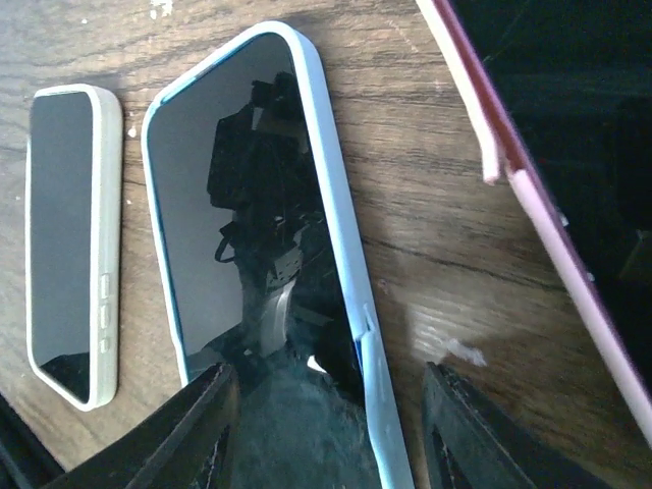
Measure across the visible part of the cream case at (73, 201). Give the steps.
Actual size ≈ 15.2 cm
Edge pixels: (68, 401), (76, 84)
Size in pixels = √((76 - 68)² + (401 - 84)²) = 317 px
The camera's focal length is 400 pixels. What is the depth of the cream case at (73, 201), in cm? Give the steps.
Distance = focal length · actual size / size in pixels = 400 · 15.2 / 317 = 19.2 cm
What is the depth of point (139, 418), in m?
0.182
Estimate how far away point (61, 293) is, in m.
0.195
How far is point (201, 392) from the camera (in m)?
0.074
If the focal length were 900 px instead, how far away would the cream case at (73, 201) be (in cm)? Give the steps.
Distance = focal length · actual size / size in pixels = 900 · 15.2 / 317 = 43.2 cm
